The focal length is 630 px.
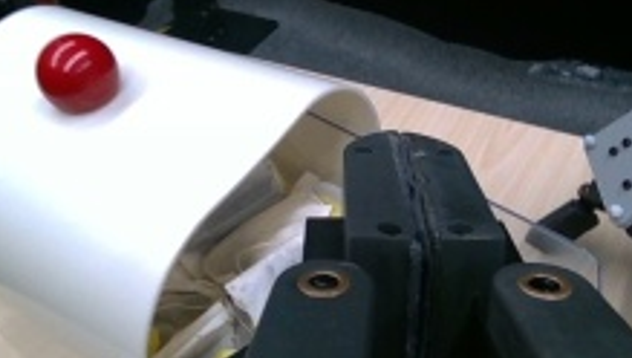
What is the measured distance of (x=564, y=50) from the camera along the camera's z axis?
138.0cm

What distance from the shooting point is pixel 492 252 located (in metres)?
0.08

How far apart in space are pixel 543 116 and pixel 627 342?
1372 millimetres

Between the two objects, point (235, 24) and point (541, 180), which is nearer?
point (541, 180)

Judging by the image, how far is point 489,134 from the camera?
0.47 metres

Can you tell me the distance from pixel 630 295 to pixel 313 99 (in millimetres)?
264

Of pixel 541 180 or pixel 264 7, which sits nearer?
pixel 541 180

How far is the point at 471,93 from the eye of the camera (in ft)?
4.71

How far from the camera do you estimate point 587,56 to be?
135.8 cm

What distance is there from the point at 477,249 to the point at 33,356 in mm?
279

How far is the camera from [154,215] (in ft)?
0.57

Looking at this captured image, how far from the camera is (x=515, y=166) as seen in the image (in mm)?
447

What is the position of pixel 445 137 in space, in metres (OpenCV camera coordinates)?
(0.101, -0.033, 0.479)

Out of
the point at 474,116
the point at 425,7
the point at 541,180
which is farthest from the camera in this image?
the point at 425,7

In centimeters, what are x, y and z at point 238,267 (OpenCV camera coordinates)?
(-2.9, 3.3, 24.3)

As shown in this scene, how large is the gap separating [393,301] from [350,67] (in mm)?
1528

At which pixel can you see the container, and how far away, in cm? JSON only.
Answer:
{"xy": [21, 186], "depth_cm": 19.8}

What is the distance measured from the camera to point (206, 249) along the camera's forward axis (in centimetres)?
26.8
